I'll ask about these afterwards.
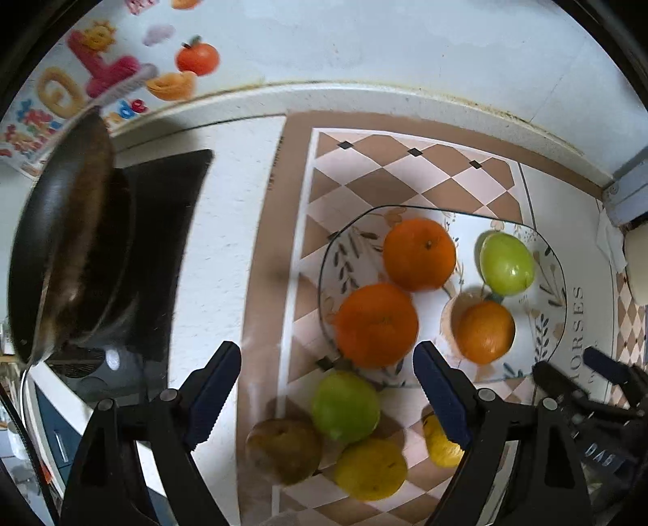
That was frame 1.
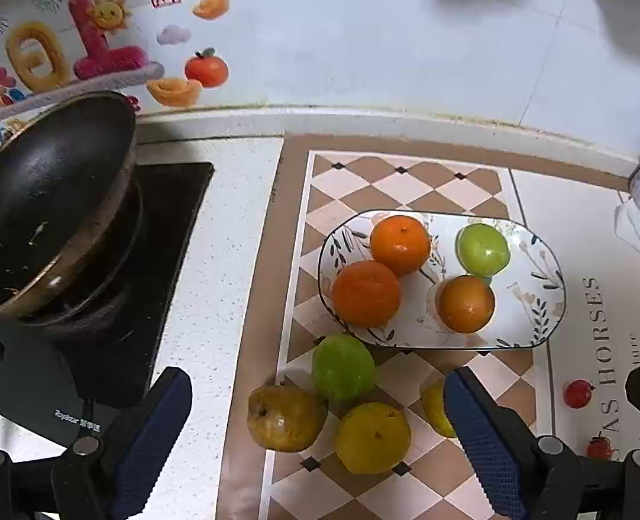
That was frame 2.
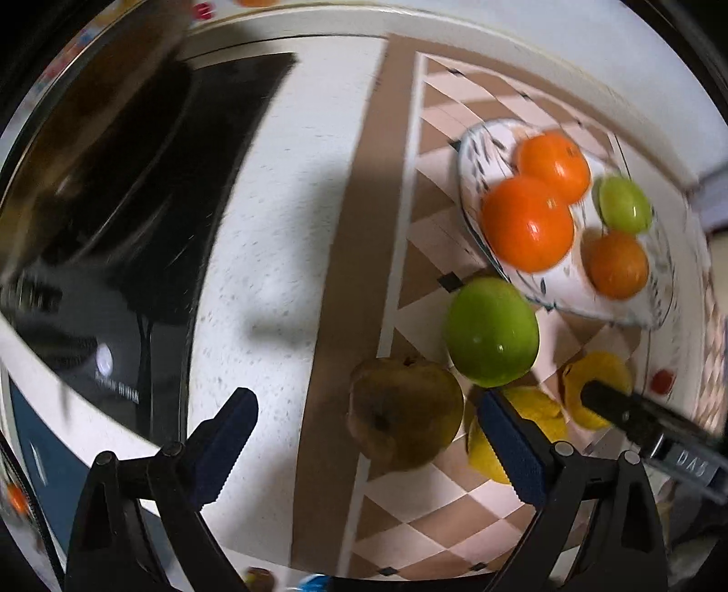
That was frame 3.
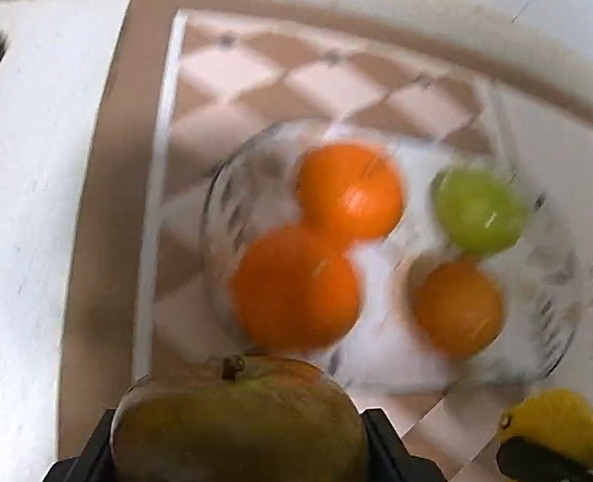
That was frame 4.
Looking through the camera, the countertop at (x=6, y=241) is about 8.7in away.
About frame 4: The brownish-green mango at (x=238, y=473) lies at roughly 2.8in from the camera.
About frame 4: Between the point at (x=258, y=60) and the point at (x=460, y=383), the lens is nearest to the point at (x=460, y=383).
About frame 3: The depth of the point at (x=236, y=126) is 7.4in.
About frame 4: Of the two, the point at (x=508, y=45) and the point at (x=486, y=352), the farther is the point at (x=508, y=45).
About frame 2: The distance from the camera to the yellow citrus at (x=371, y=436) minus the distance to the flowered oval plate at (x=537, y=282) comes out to -4.4in.
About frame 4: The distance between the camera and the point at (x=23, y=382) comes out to 7.8in.
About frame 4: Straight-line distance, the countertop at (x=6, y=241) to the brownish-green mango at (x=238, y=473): 8.8in.
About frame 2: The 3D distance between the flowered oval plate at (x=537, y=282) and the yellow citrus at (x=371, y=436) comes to 10.3in.
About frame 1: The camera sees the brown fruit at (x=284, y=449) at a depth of 5.9in.
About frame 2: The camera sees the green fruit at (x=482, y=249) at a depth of 13.4in.
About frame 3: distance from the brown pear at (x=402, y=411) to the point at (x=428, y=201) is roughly 5.7in
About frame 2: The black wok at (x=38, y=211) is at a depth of 14.8in.
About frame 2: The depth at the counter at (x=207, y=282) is 15.3in.
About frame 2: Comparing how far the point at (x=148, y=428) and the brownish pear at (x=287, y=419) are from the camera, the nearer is the point at (x=148, y=428).
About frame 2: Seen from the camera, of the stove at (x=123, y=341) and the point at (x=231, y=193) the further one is the point at (x=231, y=193).
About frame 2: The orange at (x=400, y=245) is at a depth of 13.5in.
